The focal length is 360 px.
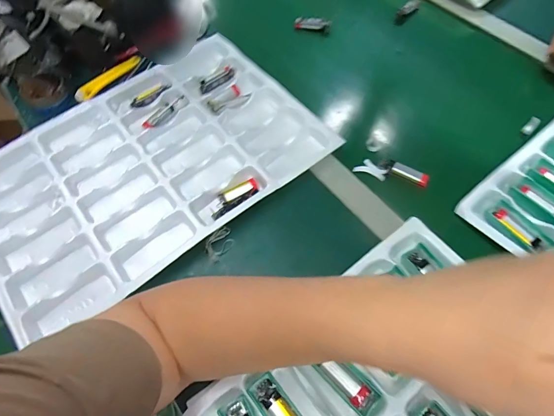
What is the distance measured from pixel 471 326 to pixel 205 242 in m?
0.33

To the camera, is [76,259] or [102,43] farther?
[102,43]

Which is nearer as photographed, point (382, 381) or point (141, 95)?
point (382, 381)

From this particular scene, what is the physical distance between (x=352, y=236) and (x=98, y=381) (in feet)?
1.06

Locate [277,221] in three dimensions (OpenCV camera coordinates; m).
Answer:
(0.000, 0.018, 0.452)

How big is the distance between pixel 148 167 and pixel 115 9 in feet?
1.08

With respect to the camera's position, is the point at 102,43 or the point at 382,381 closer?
the point at 382,381

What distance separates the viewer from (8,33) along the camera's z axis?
0.49m

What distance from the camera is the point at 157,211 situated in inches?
19.07

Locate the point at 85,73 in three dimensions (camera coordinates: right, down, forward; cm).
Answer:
(-32.2, -22.6, 59.2)

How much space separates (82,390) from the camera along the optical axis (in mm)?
208

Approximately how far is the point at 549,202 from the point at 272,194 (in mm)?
349

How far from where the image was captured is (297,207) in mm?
456

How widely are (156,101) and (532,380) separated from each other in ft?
1.84

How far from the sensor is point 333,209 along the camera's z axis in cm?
46.4

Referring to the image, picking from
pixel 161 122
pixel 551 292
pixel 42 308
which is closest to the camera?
pixel 551 292

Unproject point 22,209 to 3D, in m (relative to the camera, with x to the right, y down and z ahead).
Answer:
(-0.351, 0.002, 0.483)

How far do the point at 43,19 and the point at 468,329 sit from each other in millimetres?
670

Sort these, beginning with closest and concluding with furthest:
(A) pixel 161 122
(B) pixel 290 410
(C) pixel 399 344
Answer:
(C) pixel 399 344
(B) pixel 290 410
(A) pixel 161 122

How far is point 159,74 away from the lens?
572 millimetres

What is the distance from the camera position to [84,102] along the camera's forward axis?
54.9cm

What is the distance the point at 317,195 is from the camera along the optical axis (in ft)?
1.52

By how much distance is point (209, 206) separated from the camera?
0.47 m
